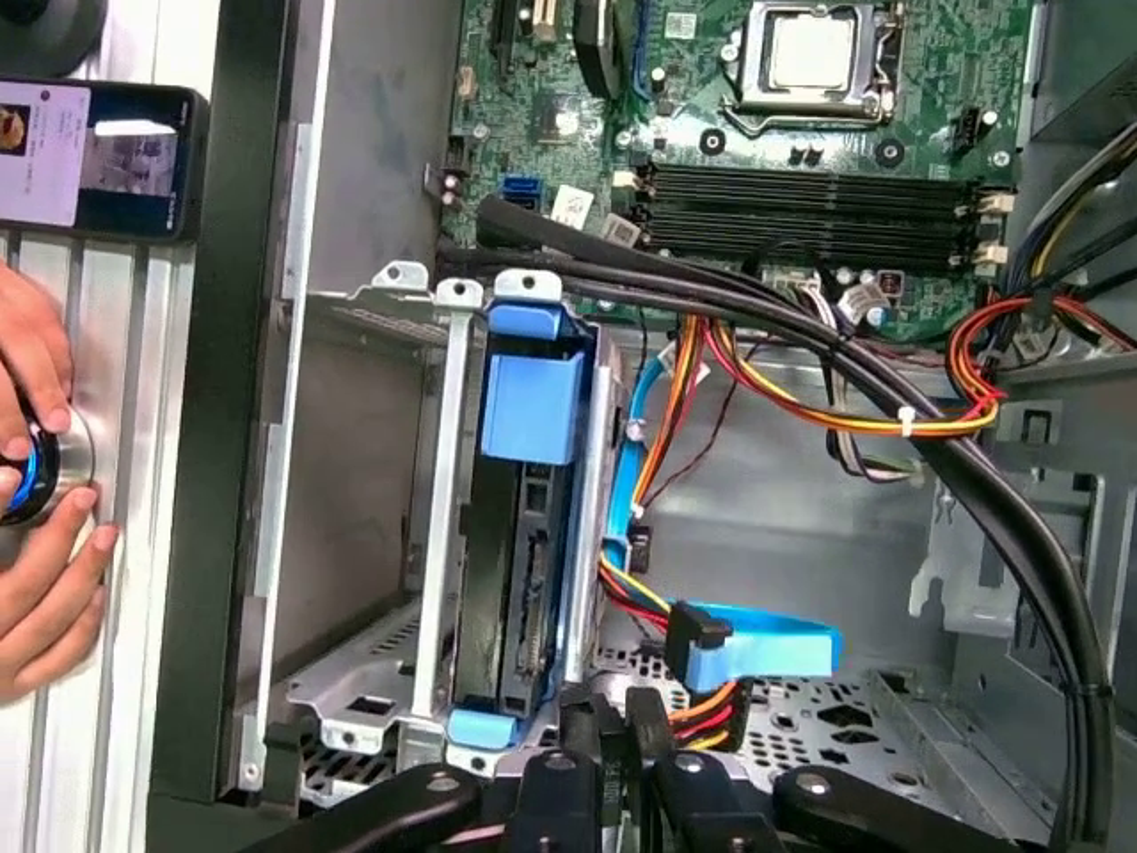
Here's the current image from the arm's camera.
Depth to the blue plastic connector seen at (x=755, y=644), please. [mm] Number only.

141

